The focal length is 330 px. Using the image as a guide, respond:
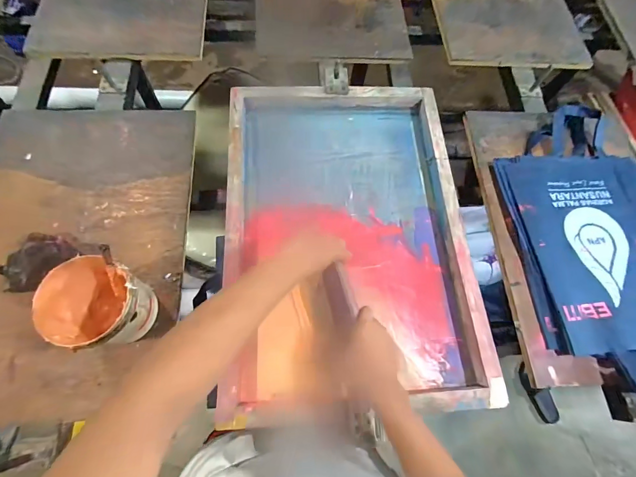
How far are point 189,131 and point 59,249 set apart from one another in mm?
333

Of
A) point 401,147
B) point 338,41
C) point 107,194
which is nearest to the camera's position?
point 107,194

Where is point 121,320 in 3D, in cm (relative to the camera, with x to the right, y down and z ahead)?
(-27.0, 11.3, 45.0)

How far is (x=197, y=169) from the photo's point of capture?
1522 millimetres

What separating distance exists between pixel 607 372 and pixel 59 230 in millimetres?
1053

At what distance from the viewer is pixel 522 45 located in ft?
2.841

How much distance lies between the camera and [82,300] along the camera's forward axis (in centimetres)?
52.5

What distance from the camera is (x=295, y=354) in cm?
56.0

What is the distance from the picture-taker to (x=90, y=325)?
21.67 inches

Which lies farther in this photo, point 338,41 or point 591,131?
point 338,41

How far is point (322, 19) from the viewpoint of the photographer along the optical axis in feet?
2.921

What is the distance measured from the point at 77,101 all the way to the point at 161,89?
90.2 cm

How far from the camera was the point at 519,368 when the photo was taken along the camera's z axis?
4.514 ft

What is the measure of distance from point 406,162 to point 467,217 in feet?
2.219

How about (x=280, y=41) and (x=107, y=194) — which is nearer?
(x=107, y=194)

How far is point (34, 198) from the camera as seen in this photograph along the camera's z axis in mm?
646

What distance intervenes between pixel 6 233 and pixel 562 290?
116.5cm

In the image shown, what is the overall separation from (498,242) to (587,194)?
228 mm

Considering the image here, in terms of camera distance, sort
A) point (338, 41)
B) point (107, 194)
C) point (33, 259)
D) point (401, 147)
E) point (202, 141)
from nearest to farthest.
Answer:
point (33, 259) → point (107, 194) → point (401, 147) → point (338, 41) → point (202, 141)

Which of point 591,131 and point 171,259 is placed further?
point 591,131

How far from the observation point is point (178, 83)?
6.062 ft

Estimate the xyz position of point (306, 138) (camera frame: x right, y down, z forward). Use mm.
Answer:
(-25, -223, 728)

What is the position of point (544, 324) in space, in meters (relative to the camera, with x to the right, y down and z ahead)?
(0.557, 0.211, 0.806)
